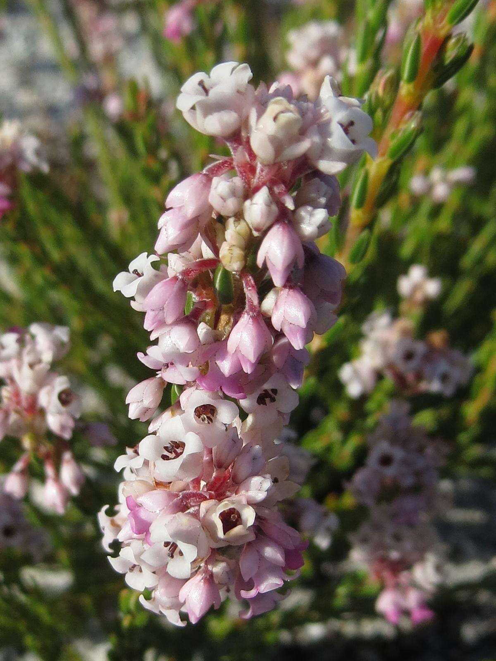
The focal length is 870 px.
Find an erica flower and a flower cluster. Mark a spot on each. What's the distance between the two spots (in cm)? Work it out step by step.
Erica flower: pixel (217, 99), depth ≈ 5.3 cm
Flower cluster: pixel (231, 343), depth ≈ 5.4 cm
Offset in the image plane ≈ 1.5 cm
Depth offset = 5.4 - 5.3 = 0.1 cm
Straight-line distance = √(offset in the image plane² + depth offset²) = √(1.5² + 0.1²) = 1.5 cm
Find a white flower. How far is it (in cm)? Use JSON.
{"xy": [340, 131], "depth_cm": 5.2}
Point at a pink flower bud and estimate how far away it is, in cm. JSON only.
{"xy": [294, 316], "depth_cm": 5.3}
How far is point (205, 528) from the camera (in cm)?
5.6
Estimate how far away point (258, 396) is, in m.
0.058
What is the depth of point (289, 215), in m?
0.053
